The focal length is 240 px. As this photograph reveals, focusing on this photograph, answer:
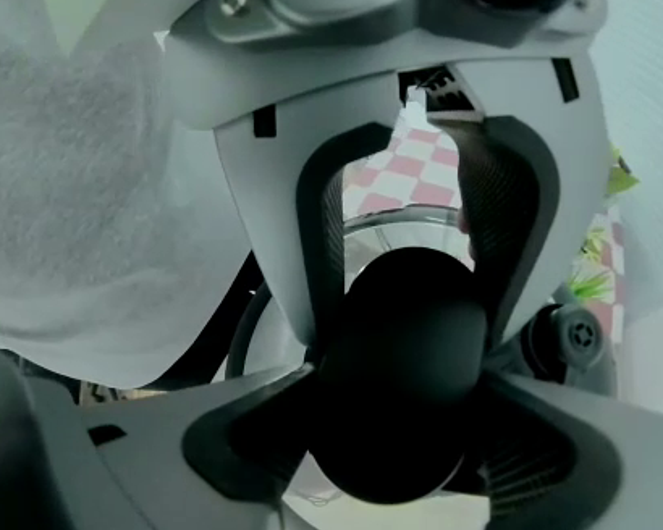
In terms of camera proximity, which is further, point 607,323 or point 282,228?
point 607,323

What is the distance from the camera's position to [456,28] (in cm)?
3.8

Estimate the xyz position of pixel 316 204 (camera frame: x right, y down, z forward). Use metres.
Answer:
(-0.006, -0.021, 0.084)

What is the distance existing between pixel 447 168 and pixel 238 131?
1.726 feet

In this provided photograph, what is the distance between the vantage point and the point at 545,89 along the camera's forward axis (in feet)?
0.132

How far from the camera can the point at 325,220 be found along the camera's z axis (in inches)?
3.69

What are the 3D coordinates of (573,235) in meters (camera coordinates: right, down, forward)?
(0.085, -0.010, 0.059)

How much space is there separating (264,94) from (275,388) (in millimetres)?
80

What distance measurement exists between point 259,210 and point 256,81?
0.132 ft

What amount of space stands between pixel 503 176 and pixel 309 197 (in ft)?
0.246

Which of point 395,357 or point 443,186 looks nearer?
point 395,357

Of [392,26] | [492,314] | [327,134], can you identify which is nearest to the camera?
[392,26]

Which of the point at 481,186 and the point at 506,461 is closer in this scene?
the point at 506,461

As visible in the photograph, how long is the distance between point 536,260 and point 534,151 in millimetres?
41

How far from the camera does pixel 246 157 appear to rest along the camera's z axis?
7.3 cm

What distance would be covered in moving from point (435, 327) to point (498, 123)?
0.070 meters

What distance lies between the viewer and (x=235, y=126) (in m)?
0.067

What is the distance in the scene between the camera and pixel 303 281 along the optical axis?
0.100m

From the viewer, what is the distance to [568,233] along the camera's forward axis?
6.0cm

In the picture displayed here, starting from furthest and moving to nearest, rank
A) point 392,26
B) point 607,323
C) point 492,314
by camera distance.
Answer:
1. point 607,323
2. point 492,314
3. point 392,26

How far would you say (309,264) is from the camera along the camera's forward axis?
9.6 centimetres

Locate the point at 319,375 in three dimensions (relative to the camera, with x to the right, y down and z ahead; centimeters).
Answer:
(-0.5, 3.9, 8.4)

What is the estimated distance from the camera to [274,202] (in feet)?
0.265
